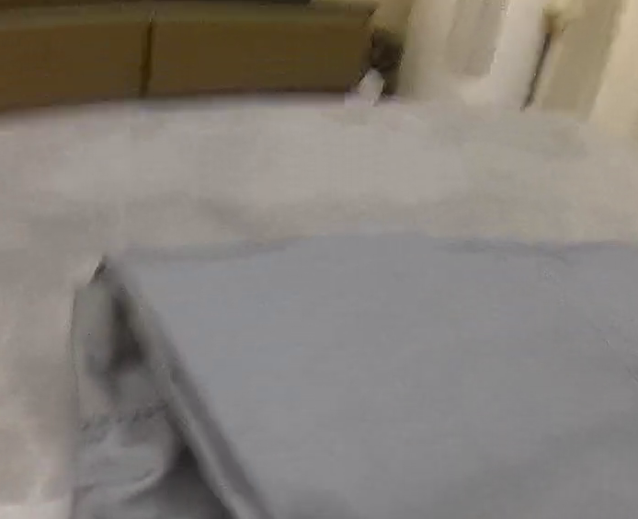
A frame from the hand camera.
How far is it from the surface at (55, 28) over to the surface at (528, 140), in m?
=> Around 1.017 metres.
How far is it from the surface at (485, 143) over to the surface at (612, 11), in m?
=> Around 1.573 metres.
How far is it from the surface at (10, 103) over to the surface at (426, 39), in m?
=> Around 1.209 metres.
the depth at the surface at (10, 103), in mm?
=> About 1312 millimetres from the camera.
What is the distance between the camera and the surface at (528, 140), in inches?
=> About 27.0 inches from the camera.
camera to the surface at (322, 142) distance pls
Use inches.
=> Somewhere near 21.0 inches.
